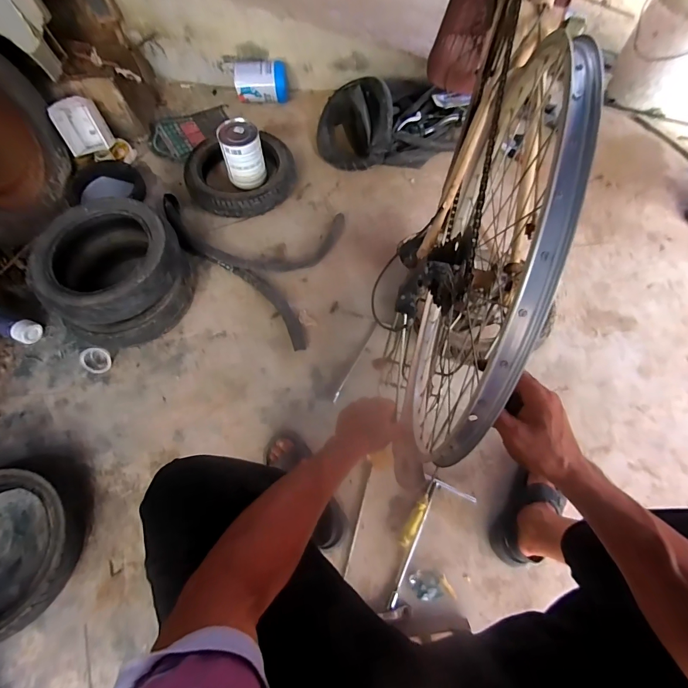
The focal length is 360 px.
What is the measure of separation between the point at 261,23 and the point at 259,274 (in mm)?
932

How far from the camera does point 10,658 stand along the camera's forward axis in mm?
765

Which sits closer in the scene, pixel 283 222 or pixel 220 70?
pixel 283 222

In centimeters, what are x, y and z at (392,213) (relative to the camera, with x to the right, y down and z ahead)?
(16.2, -43.2, 118.5)

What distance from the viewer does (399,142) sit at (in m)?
1.272

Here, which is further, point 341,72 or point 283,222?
point 341,72

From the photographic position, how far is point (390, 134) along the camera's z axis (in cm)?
121.9

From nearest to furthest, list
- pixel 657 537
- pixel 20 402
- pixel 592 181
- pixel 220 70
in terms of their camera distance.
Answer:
1. pixel 657 537
2. pixel 20 402
3. pixel 592 181
4. pixel 220 70

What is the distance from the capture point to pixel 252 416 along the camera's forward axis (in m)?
0.956

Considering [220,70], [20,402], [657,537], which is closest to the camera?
[657,537]

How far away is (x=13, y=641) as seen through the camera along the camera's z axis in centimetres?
77.9

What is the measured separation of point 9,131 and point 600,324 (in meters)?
1.832

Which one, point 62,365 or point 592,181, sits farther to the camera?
point 592,181

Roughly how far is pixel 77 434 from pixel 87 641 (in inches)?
18.33

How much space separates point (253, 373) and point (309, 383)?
16.0 centimetres

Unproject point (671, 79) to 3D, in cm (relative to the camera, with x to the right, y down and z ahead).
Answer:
(121.0, -97.6, 132.4)

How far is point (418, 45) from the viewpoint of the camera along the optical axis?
137.7 cm

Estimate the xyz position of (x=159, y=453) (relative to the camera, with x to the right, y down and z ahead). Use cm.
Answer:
(-47.4, 28.1, 92.4)

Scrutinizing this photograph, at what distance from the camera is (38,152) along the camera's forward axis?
1.157 m

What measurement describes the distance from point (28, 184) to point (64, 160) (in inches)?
5.80

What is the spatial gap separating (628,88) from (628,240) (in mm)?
711

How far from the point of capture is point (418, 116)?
1341mm

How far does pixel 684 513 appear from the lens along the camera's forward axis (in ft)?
1.425
